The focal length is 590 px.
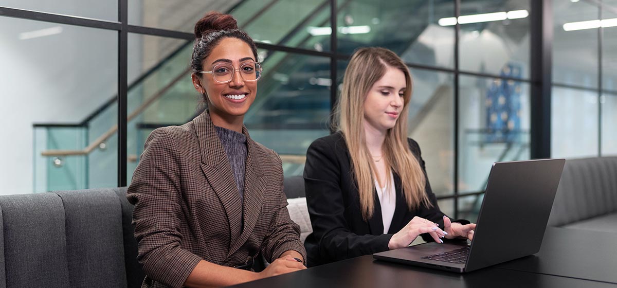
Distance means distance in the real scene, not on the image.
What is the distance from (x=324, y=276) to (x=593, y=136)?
217 inches

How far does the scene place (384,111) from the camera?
214 centimetres

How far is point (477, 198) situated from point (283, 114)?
6.68ft

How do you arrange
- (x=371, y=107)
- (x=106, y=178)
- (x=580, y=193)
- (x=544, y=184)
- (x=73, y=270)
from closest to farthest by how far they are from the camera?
(x=544, y=184) < (x=73, y=270) < (x=371, y=107) < (x=106, y=178) < (x=580, y=193)

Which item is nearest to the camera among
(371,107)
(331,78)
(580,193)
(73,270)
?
(73,270)

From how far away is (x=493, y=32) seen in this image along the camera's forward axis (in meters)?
5.05

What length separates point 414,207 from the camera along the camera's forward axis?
7.15 feet

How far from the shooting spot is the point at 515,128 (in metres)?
5.37

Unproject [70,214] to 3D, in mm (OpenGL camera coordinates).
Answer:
(-719, -213, -1786)

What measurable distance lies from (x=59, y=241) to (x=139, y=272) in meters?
0.29

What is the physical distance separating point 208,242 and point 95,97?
2.09 metres

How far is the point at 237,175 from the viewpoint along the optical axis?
1.74 m

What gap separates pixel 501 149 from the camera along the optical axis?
5215mm

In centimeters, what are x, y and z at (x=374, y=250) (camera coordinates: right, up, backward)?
(20, -32, -178)

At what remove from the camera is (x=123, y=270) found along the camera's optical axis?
1899mm

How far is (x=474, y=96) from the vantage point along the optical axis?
4.85m

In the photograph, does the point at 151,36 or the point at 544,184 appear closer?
the point at 544,184

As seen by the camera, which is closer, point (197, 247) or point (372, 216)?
point (197, 247)

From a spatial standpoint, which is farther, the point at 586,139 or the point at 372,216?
the point at 586,139

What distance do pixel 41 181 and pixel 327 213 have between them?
2274mm

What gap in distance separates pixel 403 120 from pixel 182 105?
146cm

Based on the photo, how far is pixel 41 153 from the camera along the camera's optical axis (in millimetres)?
3582

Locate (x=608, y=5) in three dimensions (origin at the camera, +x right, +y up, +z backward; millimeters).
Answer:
(2987, 1382, -5906)
